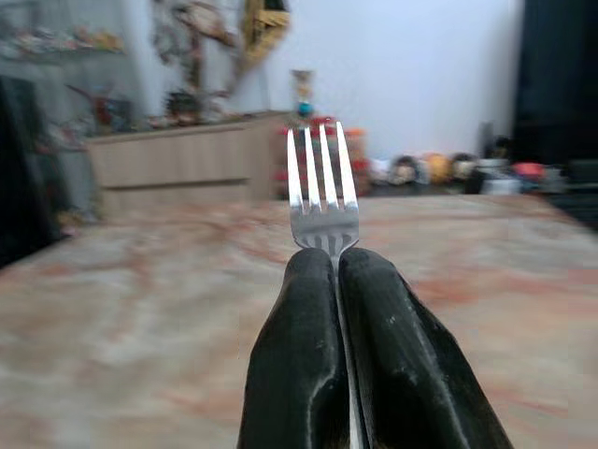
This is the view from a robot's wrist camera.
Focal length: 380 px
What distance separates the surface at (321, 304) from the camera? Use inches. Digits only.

2.7

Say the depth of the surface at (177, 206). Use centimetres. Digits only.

92.5

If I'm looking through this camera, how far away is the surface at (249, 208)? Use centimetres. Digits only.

88.6

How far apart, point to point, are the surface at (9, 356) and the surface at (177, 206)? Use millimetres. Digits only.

573

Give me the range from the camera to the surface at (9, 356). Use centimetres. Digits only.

37.7

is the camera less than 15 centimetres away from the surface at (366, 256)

yes

